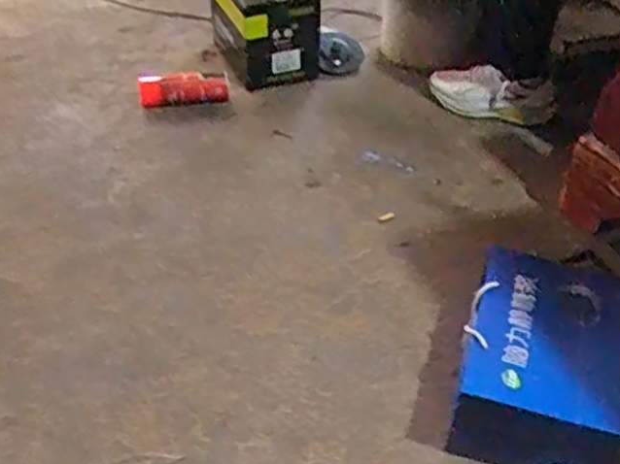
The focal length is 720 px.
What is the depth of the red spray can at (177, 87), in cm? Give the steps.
Opposite edges: (137, 91), (227, 84)
Real size ≈ 21.8 cm
Apparent size = √((227 - 137)² + (91 - 84)²) = 90 px
Distance from the camera = focal length × real size / apparent size = 720 × 21.8 / 90 = 174.4 cm
